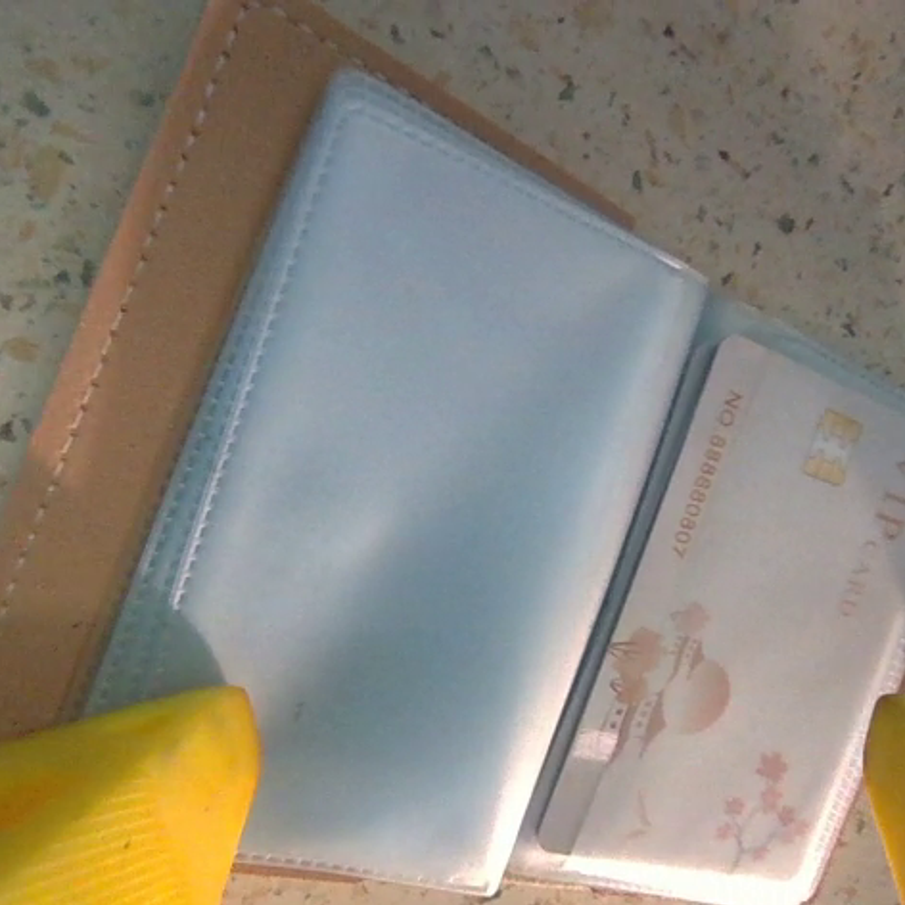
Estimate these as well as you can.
range to the pinkish-tan card holder at pixel (x=146, y=365):
9 cm
the whitish VIP credit card at pixel (x=760, y=614) longest dimension:
9 cm
distance the whitish VIP credit card at pixel (x=760, y=614) to the pinkish-tan card holder at pixel (x=146, y=365):
10 cm
